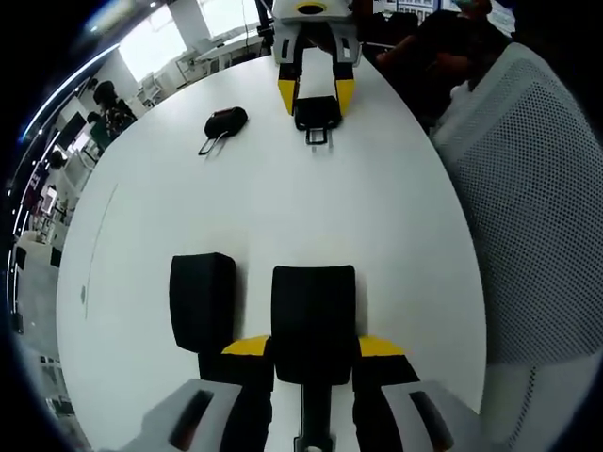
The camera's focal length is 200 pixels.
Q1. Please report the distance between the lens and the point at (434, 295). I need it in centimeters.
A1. ~12.2 cm

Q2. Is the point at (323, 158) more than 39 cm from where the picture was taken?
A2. No

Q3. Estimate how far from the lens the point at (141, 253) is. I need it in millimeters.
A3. ~174 mm

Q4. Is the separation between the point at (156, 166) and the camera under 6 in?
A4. No

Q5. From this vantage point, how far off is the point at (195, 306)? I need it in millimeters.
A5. ~114 mm

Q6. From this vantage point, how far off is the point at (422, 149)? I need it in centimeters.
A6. ~17.1 cm

